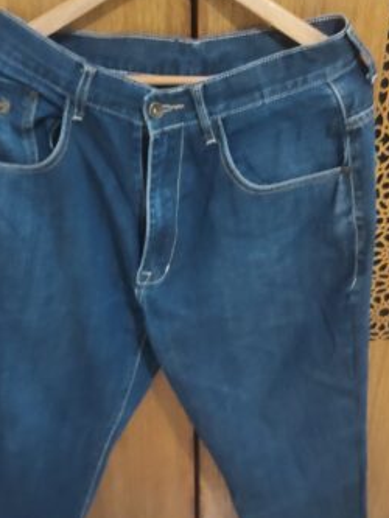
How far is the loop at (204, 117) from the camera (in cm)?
56.6
